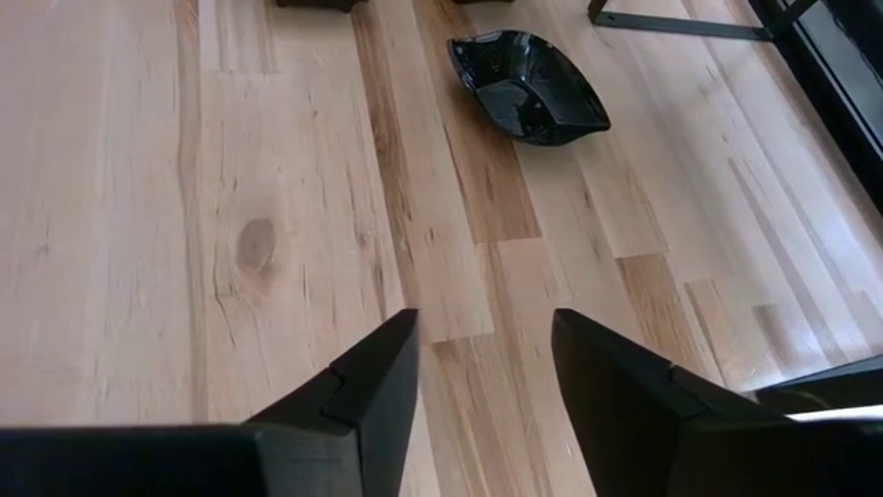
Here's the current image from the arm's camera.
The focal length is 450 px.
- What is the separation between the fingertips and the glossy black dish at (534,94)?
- 21 centimeters.
